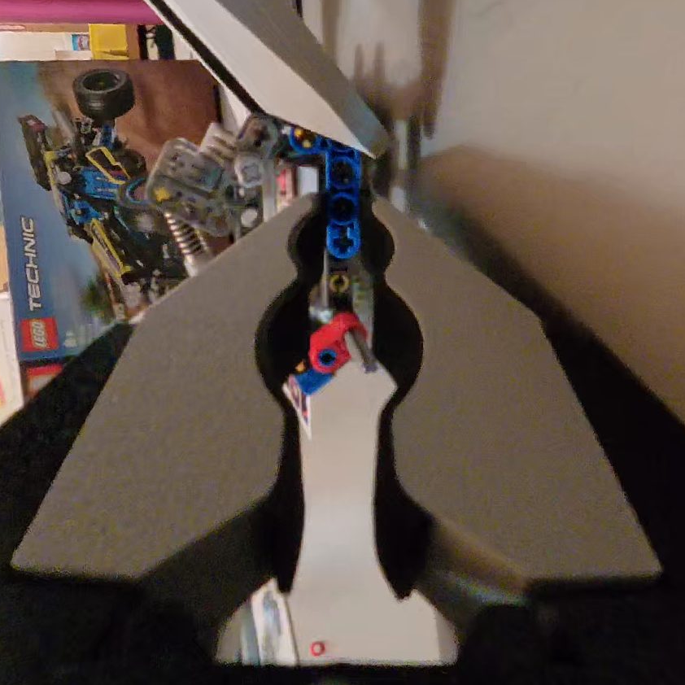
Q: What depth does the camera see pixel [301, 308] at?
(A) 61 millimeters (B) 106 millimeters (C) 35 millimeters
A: B
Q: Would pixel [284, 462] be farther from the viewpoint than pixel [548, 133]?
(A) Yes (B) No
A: B
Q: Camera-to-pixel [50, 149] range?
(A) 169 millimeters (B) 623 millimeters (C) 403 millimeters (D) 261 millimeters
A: C
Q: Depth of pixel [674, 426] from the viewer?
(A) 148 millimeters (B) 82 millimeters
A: B
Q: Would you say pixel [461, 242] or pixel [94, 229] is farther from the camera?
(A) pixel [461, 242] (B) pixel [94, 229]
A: B
